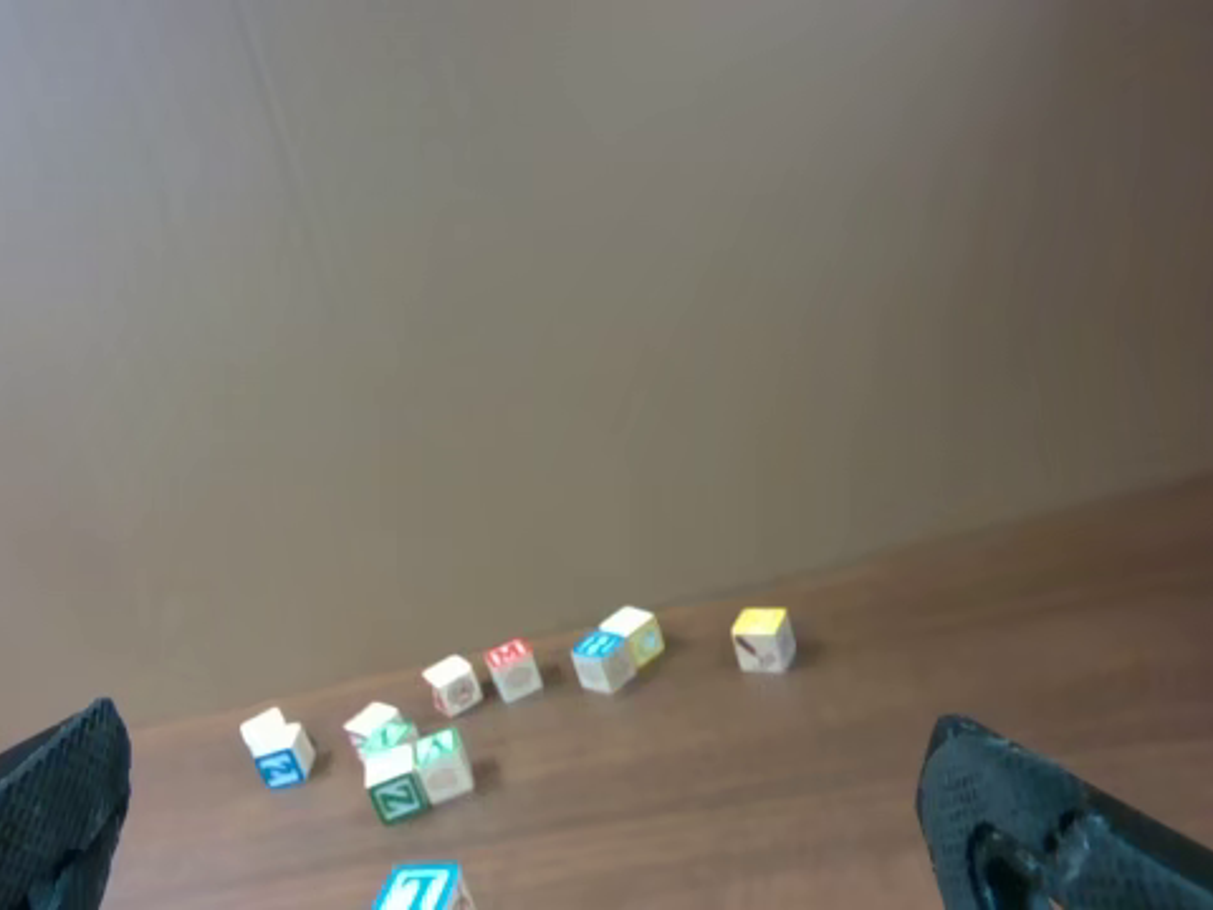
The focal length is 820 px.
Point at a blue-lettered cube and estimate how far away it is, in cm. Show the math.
Position in the image: (602, 666)
Edge pixels: (591, 635), (614, 692)
Size in pixels = sqrt((614 - 591)**2 + (692 - 635)**2) = 61 px
True size ~ 4.1 cm
Depth = focal length * true size / size in pixels = 820 * 4.1 / 61 = 55.1 cm
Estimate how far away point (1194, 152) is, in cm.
53.2
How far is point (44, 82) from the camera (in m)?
0.593
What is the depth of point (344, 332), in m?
0.627
